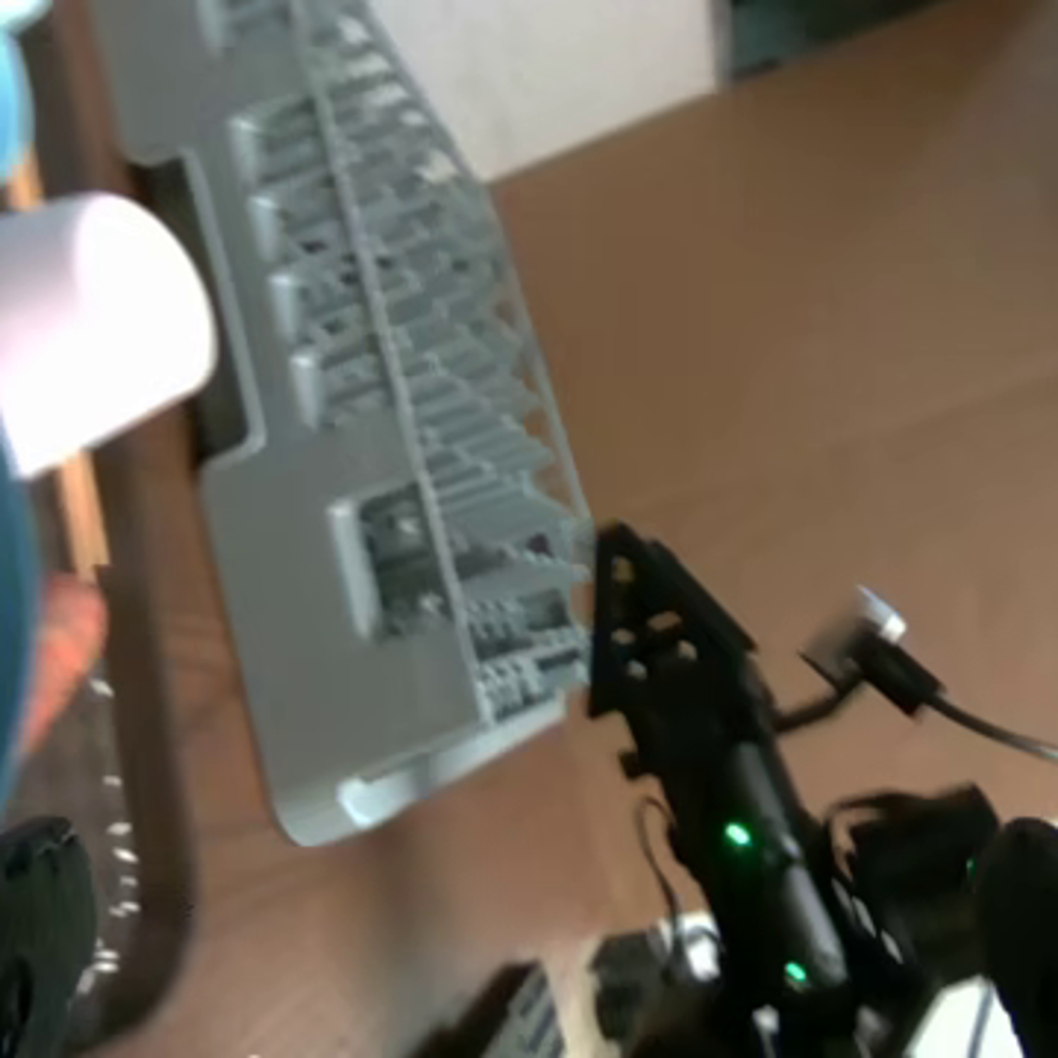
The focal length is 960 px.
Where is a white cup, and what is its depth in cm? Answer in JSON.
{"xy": [69, 283], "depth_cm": 23.4}
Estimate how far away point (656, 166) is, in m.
1.040
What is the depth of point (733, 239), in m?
1.010
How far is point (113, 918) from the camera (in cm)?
28.7
